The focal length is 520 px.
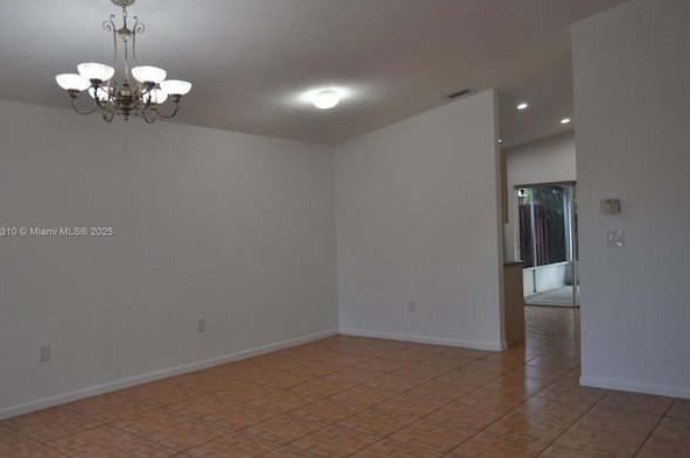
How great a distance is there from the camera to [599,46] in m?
4.04

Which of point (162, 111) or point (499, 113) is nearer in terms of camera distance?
point (162, 111)

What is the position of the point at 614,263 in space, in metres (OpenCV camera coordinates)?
(2.07, 0.27, 3.99)

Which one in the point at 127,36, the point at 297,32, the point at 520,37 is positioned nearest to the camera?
the point at 127,36

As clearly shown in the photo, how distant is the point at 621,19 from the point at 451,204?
2393 millimetres

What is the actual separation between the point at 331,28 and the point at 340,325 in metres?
4.27

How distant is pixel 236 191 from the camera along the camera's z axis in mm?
5582

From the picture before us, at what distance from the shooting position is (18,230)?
389 cm

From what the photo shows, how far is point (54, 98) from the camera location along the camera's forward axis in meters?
3.96

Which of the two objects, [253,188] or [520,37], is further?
[253,188]

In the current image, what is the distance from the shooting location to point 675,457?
2780 mm

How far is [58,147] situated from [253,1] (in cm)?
224

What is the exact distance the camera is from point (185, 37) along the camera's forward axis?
3278 mm

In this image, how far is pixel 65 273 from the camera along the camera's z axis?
4.15 metres

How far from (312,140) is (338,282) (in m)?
1.88

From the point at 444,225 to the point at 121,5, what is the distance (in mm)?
3977

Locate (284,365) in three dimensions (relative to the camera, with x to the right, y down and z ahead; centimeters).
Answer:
(-61, 138, 521)

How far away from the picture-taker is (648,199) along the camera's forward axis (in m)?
3.83

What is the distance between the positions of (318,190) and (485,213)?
217 cm

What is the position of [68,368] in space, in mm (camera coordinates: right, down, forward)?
(-2238, 1131, 4125)

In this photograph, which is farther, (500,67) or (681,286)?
(500,67)

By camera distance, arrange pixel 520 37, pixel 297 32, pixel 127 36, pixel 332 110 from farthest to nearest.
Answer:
pixel 332 110 → pixel 520 37 → pixel 297 32 → pixel 127 36

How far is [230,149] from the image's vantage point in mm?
5542
